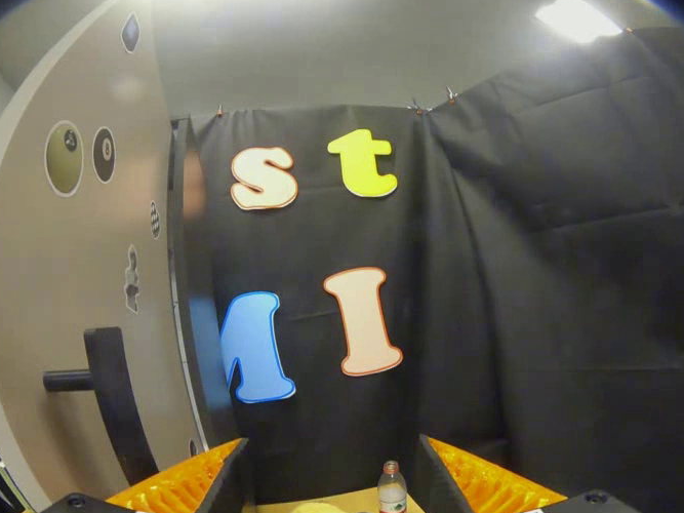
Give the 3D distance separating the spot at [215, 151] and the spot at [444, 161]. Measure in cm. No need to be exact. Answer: Taking depth into account, the spot at [215, 151] and the spot at [444, 161] are 68 cm apart.
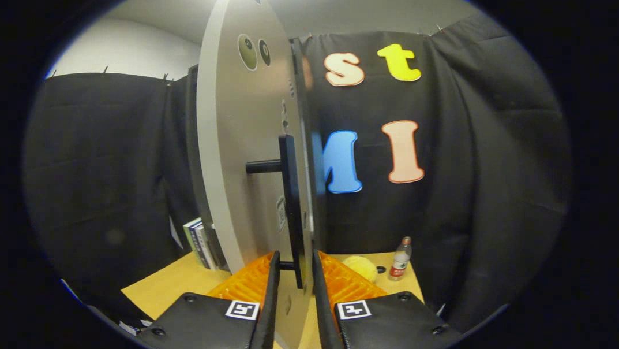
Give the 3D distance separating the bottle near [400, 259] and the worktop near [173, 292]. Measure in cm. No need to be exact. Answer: Taking depth into account, the bottle near [400, 259] and the worktop near [173, 292] are 87 cm apart.
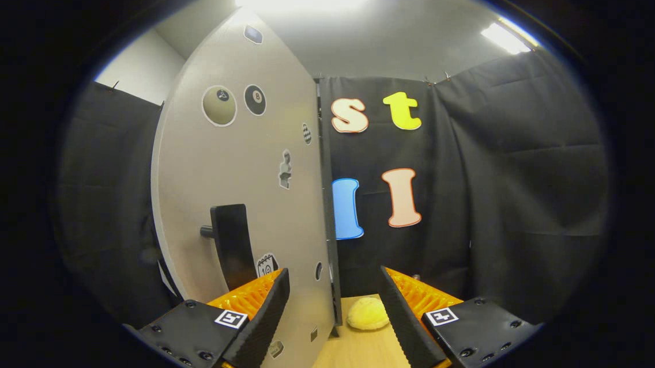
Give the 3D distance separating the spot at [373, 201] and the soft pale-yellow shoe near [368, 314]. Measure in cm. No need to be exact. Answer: Taking depth into account, the spot at [373, 201] and the soft pale-yellow shoe near [368, 314] are 55 cm apart.
